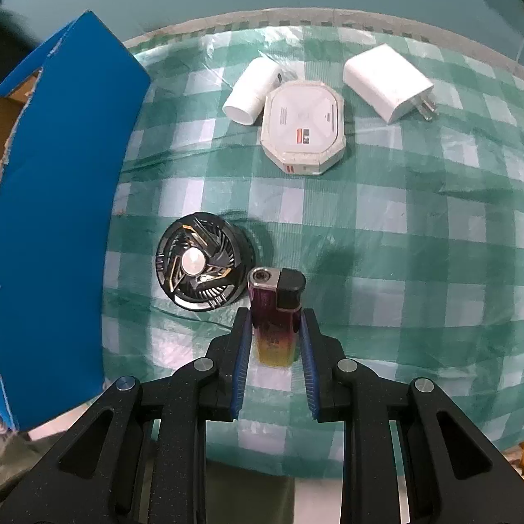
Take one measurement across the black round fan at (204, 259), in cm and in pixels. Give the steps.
Physical size ≈ 5.7 cm
Endpoints: (187, 309), (219, 216)
Size in pixels = √((219 − 187)² + (309 − 216)²) = 98 px
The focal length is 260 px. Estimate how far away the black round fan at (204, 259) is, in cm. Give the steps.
Depth = focal length × physical size ÷ size in pixels = 260 × 5.7 ÷ 98 = 15.1 cm
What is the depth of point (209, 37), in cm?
18.6
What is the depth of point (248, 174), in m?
0.170
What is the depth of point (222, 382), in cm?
7.1
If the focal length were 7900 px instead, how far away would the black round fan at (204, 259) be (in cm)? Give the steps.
Depth = focal length × physical size ÷ size in pixels = 7900 × 5.7 ÷ 98 = 459.5 cm
